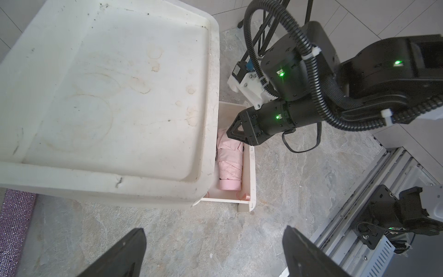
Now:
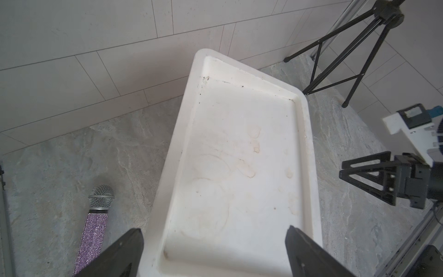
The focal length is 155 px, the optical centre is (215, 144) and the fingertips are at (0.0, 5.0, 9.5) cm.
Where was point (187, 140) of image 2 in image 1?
[71, 60]
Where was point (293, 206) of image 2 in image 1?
[191, 118]
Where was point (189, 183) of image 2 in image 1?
[66, 99]
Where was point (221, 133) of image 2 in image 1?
[114, 54]
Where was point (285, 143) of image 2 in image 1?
[190, 64]
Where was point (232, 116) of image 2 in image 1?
[131, 40]
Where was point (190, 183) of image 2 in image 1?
[67, 99]
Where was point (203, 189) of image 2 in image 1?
[83, 104]
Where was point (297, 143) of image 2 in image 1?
[204, 64]
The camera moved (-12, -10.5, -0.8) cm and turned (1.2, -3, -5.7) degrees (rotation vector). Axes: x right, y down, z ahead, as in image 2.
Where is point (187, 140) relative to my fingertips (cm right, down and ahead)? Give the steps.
In image 1: (71, 60)
Lens distortion: small
Without the rotation = (71, 60) rotated by (-1.2, 3, 5.7) degrees = (95, 55)
Shift in x = 95 − 187 = -92 px
Pixels from centre = 95 − 215 = -120 px
Depth = (focal length × move right − pixels from centre × move ahead) / shift = (155 × (-12) − (-120) × (-0.8)) / (-92) = (-1860 − 96) / (-92) = -1956 / (-92) = 21.3 cm
Right of the camera = (x − centre x) × depth / focal length = (187 − 215) × 21.3 / 155 = -3.8 cm
Down from the camera = (y − centre y) × depth / focal length = (140 − 144) × 21.3 / 155 = -0.5 cm
From the fingertips = (right, down, depth) − fingertips = (-3.8, -0.5, 21.3) − (0.0, 5.0, 9.5) = (-3.8, -5.5, 11.8) cm
Is that point where the fingertips would close? no
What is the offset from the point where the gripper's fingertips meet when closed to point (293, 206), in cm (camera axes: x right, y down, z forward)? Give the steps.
In image 1: (191, 118)
Lens distortion: small
Without the rotation = (191, 118) rotated by (-1.2, 3, 5.7) degrees = (202, 120)
Shift in x = 202 − 293 = -91 px
Pixels from centre = 202 − 215 = -13 px
Depth = (focal length × move right − pixels from centre × move ahead) / shift = (155 × (-12) − (-13) × (-0.8)) / (-91) = (-1860 − 10.4) / (-91) = -1870.4 / (-91) = 20.6 cm
Right of the camera ≈ 10.4 cm
Down from the camera ≈ 7.7 cm
From the fingertips = (right, down, depth) − fingertips = (10.4, 7.7, 20.6) − (0.0, 5.0, 9.5) = (10.4, 2.7, 11.1) cm
Is that point where the fingertips would close? no
